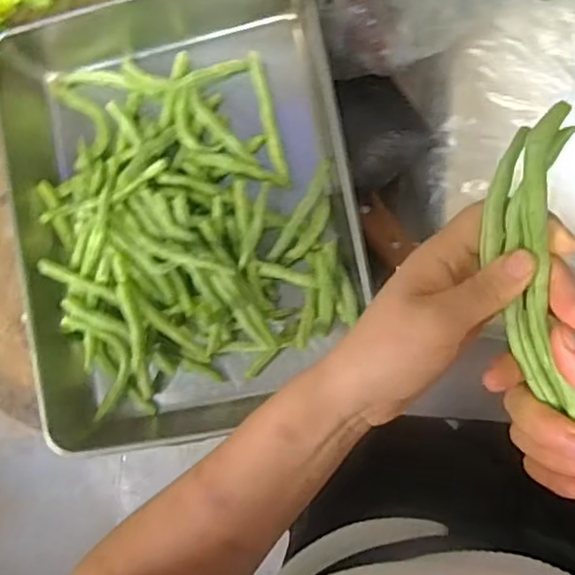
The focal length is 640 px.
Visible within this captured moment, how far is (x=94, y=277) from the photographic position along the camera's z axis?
53.9 centimetres

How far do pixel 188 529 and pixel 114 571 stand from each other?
4.7cm

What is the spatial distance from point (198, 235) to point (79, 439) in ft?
0.65

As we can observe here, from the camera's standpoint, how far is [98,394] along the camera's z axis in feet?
1.84

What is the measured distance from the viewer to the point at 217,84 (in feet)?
1.83

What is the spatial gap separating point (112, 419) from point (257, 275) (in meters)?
0.18

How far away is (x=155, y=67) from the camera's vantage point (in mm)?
581

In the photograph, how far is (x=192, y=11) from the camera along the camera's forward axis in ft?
1.90

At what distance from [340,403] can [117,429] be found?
0.943 ft

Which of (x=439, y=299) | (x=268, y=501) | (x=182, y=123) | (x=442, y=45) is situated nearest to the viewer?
(x=439, y=299)

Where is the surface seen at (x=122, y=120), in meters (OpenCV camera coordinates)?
(-0.142, -0.144, 0.567)

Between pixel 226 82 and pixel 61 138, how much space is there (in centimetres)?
15.8

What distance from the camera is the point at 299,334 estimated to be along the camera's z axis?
0.53 metres

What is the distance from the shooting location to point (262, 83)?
1.809 ft

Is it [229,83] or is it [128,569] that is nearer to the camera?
[128,569]

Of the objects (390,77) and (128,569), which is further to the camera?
(390,77)

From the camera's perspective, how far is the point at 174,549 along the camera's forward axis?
361 millimetres

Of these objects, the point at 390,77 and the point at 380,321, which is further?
the point at 390,77

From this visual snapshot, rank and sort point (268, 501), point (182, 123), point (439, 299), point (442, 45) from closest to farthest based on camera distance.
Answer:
point (439, 299) < point (268, 501) < point (442, 45) < point (182, 123)

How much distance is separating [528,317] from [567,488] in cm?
8.7

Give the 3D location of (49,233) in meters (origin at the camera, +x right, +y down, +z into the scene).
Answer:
(-0.206, -0.047, 0.570)

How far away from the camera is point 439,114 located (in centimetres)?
54.5

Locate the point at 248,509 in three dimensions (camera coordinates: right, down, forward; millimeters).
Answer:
(-22, 124, 359)
